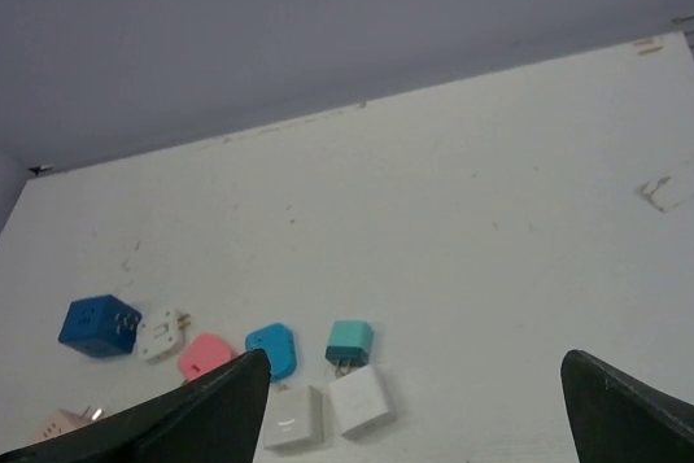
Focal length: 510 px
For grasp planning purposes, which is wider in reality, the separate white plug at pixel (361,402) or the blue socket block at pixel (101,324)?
the blue socket block

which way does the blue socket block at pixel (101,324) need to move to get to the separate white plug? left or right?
right

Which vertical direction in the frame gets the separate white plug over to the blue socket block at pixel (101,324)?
up

